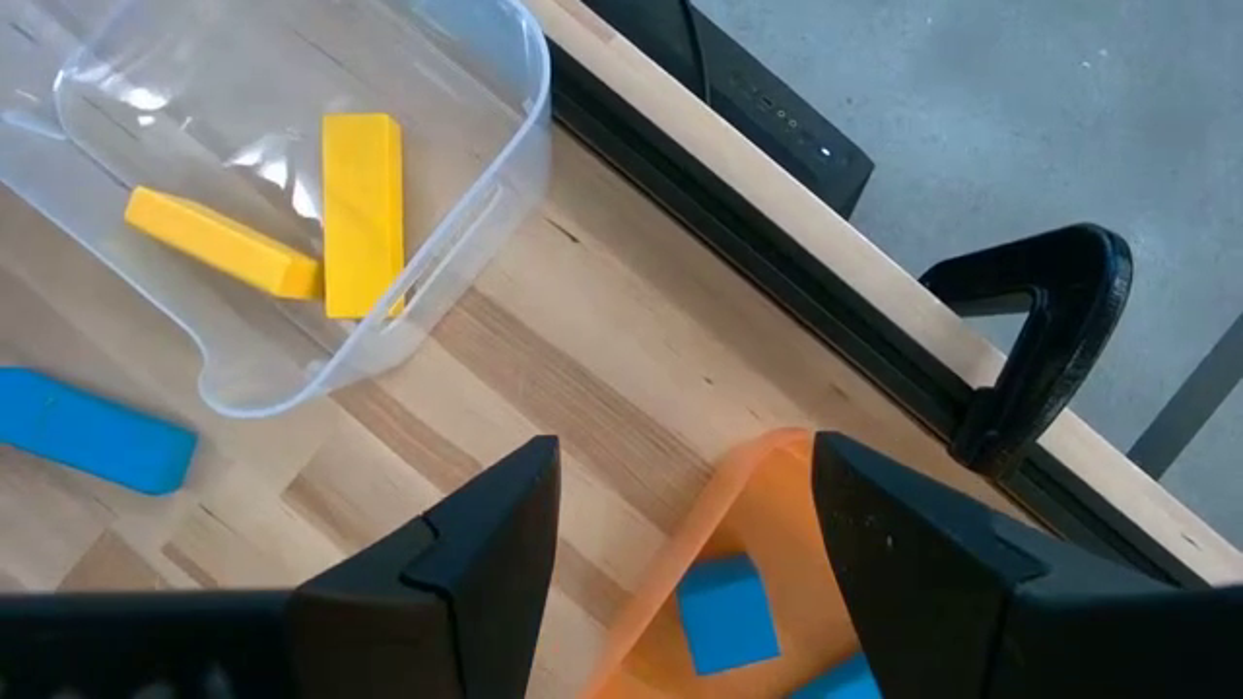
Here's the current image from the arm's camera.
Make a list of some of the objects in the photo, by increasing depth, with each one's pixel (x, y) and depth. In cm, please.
yellow block: [191, 228], 21.8 cm
black clamp handle: [1073, 282], 21.9 cm
blue block: [727, 624], 22.0 cm
yellow block: [364, 226], 23.1 cm
blue block: [43, 416], 23.4 cm
orange plastic bin: [758, 499], 25.1 cm
clear plastic bin: [220, 103], 25.1 cm
black electronic device: [674, 35], 61.1 cm

